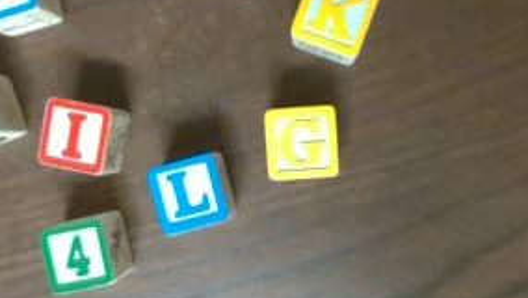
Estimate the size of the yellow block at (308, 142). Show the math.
Actual size ≈ 3.0 cm
Endpoints: (266, 145), (336, 141)
Size in pixels = √((336 - 266)² + (145 - 141)²) = 70 px
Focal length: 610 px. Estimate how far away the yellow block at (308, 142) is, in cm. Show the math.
Depth = focal length × actual size / size in pixels = 610 × 3.0 / 70 = 26.1 cm
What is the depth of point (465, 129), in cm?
28.4
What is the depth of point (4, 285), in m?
0.307
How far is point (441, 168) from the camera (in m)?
0.286
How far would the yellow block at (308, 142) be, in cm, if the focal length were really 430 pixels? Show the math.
Depth = focal length × actual size / size in pixels = 430 × 3.0 / 70 = 18.4 cm
